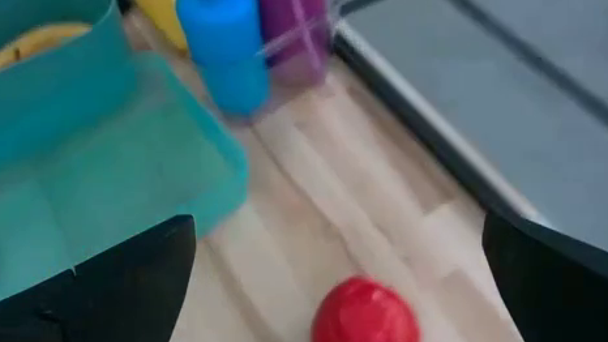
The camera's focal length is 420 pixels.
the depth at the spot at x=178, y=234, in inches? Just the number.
3.7

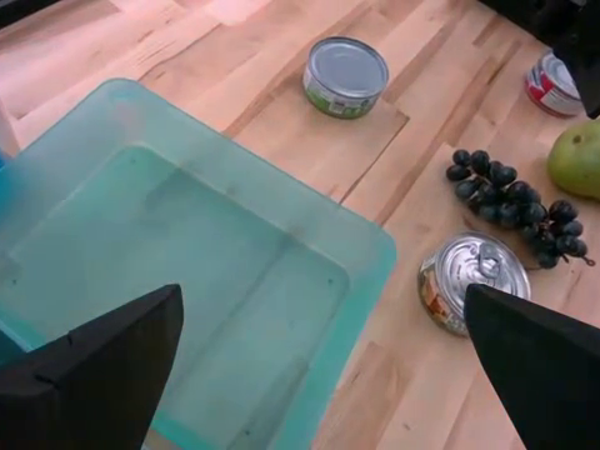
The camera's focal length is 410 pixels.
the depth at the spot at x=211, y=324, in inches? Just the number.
12.0

